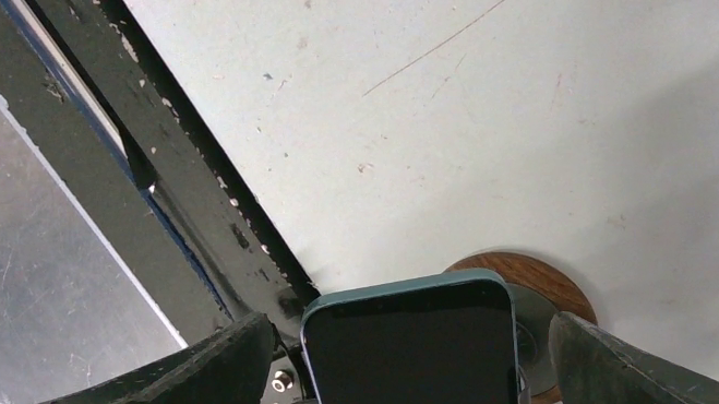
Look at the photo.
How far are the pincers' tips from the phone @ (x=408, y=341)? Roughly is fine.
10 mm

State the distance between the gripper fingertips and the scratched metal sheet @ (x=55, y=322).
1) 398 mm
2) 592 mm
1

